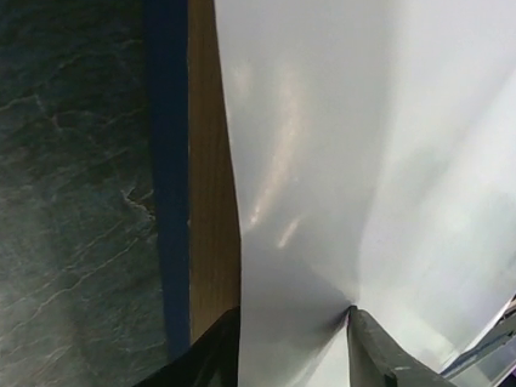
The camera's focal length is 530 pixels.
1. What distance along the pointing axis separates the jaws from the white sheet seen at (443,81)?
approx. 5.3 cm
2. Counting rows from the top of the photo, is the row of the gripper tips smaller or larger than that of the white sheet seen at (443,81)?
larger
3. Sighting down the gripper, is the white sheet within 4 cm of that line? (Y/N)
N
